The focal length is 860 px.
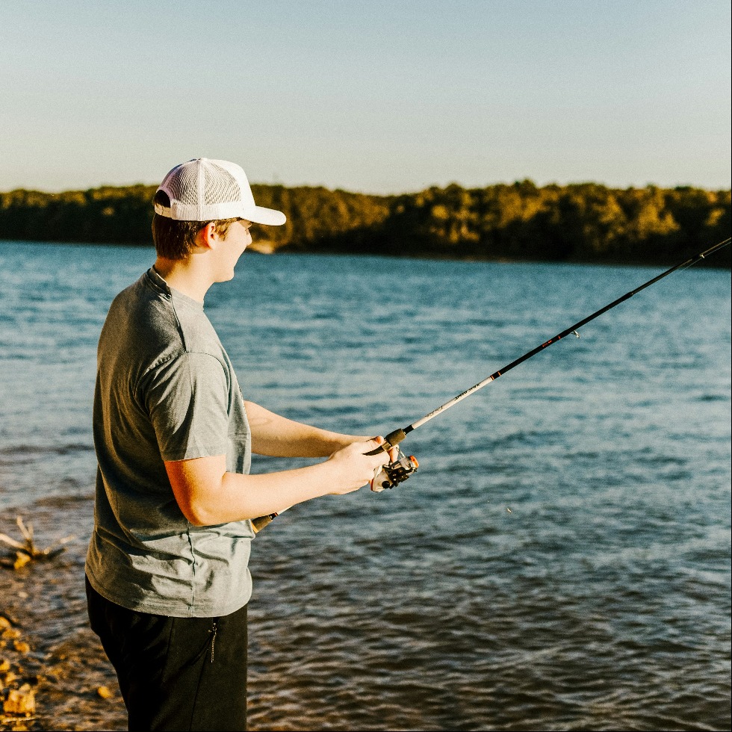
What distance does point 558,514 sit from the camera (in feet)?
28.8

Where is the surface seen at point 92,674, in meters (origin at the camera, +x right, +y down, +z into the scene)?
(-1.58, 1.79, 5.01)

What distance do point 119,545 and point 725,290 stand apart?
6635cm

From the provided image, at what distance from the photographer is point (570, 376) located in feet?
67.8

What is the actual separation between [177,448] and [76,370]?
654 inches

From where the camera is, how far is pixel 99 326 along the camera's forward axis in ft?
89.7

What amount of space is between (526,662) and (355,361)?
1572 centimetres

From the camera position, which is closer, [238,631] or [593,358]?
[238,631]

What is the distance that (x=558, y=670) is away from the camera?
5.41 m

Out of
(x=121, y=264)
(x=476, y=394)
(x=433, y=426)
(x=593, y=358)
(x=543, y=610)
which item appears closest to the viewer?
(x=543, y=610)

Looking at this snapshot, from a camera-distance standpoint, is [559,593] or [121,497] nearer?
[121,497]

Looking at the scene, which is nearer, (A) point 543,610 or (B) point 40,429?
(A) point 543,610

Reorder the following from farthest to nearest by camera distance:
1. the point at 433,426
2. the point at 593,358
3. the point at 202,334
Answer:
the point at 593,358 → the point at 433,426 → the point at 202,334

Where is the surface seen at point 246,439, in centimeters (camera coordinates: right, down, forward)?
(-30, 18, 214)

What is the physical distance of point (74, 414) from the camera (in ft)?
41.8

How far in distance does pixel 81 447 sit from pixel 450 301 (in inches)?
1521

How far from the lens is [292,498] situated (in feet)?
6.75

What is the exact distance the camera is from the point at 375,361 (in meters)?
21.5

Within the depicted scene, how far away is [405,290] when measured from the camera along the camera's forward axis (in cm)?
5609

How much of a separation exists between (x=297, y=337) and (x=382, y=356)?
215 inches

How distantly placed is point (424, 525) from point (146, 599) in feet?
20.4

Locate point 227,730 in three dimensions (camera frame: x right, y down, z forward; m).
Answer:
(-0.37, 0.97, 2.29)

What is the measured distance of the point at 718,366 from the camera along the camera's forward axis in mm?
23688
